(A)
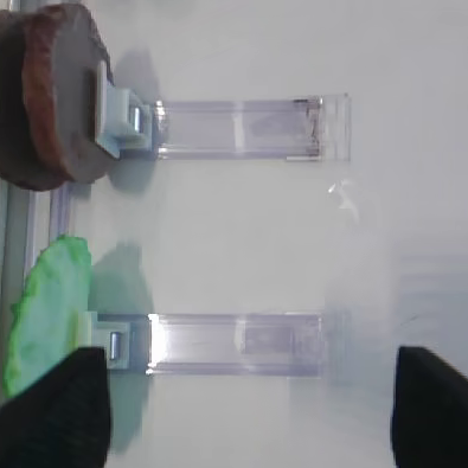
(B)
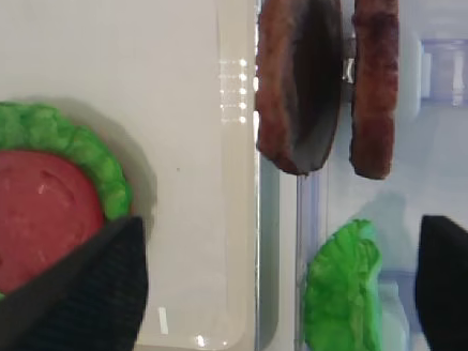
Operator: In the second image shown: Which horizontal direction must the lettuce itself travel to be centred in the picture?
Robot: left
